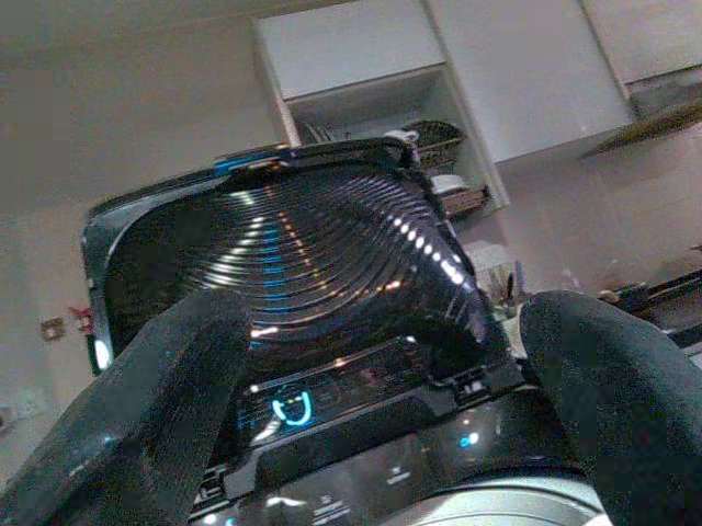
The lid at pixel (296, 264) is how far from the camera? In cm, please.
55.8
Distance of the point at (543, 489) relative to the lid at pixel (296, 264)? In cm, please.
40.6
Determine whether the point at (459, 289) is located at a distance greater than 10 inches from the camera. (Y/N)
Y
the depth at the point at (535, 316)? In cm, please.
9.6
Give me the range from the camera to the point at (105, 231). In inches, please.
23.1
